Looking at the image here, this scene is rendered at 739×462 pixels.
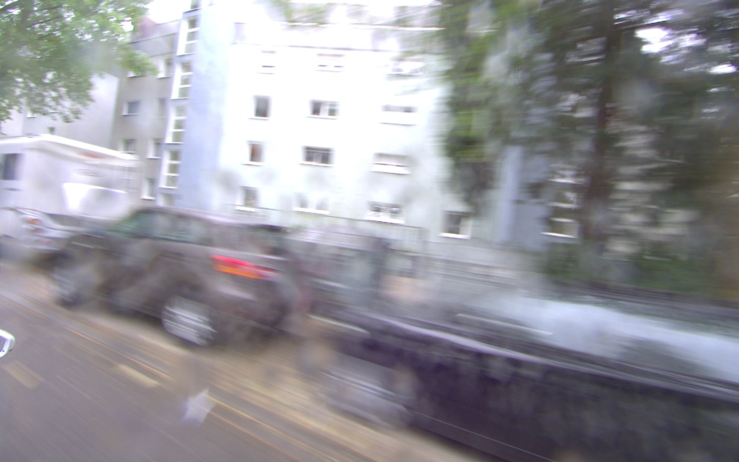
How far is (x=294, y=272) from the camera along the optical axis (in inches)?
194

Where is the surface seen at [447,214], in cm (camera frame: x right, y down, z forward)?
(434, -147, 2147)

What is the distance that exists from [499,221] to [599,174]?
9015 millimetres

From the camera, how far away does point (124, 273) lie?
195 inches

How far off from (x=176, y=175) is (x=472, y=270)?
23474mm

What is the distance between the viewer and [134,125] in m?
27.8

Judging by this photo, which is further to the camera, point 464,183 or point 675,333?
point 464,183

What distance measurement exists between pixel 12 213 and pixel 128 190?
85.4 inches

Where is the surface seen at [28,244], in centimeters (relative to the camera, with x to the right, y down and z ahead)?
(-668, 6, 740)

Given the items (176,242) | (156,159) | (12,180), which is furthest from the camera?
(156,159)

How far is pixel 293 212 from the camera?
2275 cm

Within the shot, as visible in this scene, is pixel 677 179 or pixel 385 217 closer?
pixel 677 179

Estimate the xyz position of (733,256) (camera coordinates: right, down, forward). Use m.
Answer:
(4.26, 0.17, 4.47)

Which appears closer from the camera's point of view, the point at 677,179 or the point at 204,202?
the point at 677,179

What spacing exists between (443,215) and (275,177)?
1028cm

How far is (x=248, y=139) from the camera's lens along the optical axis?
76.9 feet

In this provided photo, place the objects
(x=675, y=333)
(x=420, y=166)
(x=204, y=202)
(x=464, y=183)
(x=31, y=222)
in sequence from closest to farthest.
(x=675, y=333) → (x=31, y=222) → (x=464, y=183) → (x=420, y=166) → (x=204, y=202)

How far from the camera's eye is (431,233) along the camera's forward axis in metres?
21.3

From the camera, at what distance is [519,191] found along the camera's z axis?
64.5ft

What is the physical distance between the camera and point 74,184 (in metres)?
8.33

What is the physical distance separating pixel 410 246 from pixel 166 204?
52.8ft

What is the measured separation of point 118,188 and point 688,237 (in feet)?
47.7

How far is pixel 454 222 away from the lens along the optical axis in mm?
21667
